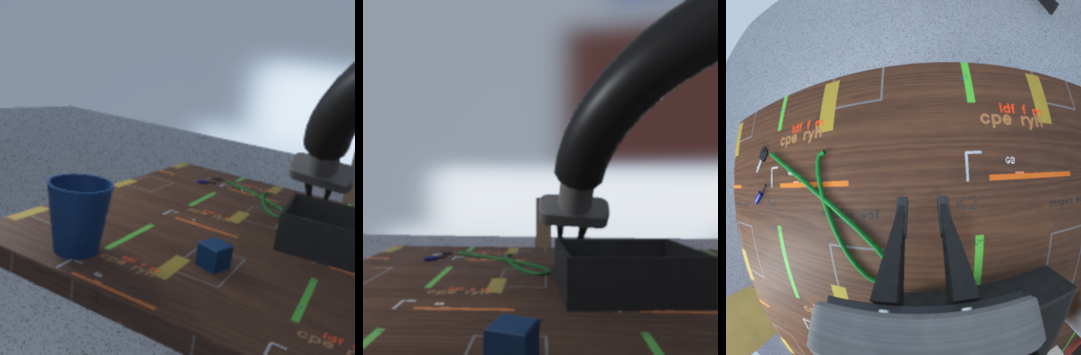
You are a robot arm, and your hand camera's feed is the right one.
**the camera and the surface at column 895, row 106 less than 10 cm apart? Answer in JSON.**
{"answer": false}

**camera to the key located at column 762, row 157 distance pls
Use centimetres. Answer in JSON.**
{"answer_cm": 18.5}

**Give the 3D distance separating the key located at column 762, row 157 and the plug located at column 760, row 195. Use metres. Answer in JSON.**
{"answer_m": 0.054}

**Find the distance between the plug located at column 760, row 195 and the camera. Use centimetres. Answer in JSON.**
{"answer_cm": 17.8}

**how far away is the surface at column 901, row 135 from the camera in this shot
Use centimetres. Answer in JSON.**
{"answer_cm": 15.3}

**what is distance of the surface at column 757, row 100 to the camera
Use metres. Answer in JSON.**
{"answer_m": 1.059}

